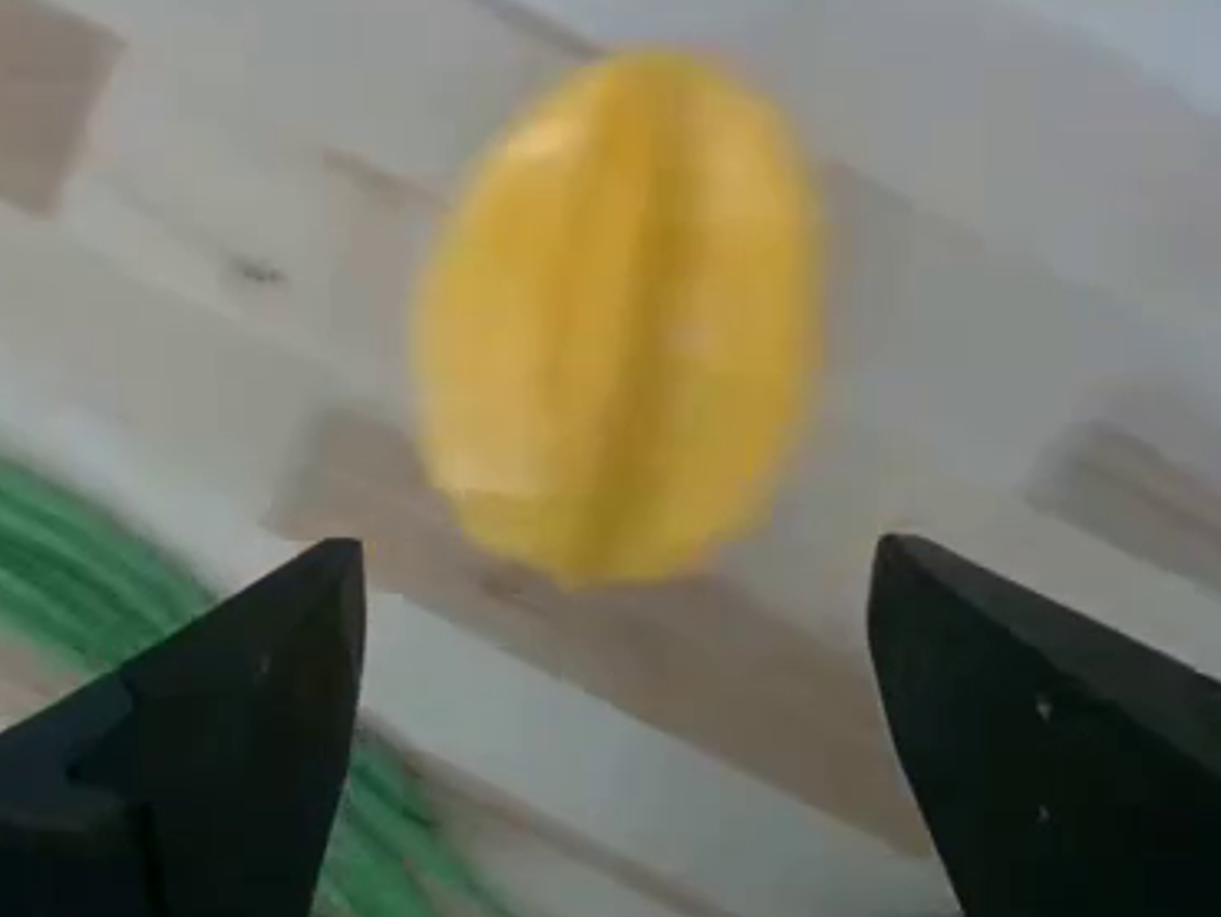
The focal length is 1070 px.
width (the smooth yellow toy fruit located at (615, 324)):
7 cm.
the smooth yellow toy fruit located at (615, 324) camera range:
18 cm.
